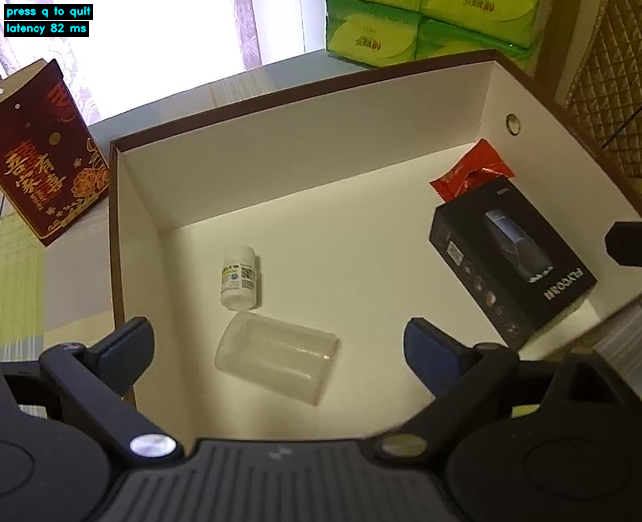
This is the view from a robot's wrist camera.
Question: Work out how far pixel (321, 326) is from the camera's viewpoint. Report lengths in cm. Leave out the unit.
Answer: 32.8

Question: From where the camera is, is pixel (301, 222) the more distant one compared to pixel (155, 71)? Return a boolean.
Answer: False

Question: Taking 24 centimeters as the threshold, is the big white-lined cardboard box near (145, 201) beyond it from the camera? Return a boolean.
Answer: True

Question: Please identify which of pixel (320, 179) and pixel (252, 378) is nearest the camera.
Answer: pixel (252, 378)

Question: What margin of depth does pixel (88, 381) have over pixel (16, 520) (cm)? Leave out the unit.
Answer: 3.9

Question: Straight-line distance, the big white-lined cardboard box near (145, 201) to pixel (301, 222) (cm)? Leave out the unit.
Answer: 13.9

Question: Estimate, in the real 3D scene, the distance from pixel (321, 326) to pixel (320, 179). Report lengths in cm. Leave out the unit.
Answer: 14.4

